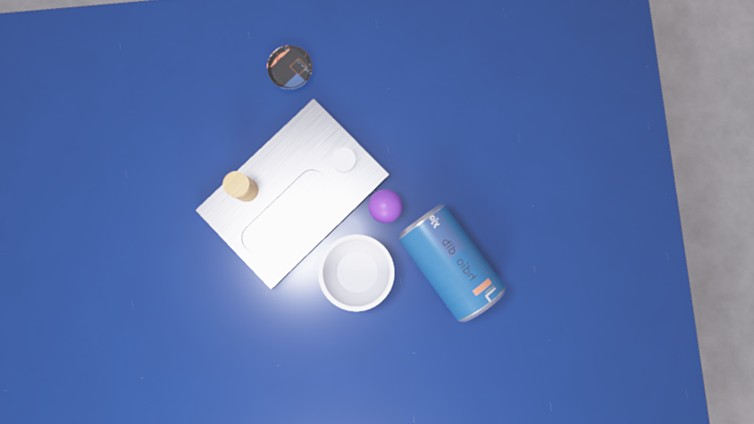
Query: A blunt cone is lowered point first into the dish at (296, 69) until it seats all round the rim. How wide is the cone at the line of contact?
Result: Approx. 54 mm
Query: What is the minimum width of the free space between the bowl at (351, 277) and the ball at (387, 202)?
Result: Approx. 25 mm
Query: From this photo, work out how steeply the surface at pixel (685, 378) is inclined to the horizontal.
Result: Approx. 0°
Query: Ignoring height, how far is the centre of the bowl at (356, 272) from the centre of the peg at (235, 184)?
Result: Approx. 162 mm
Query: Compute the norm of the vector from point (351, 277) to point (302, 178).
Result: Approx. 132 mm
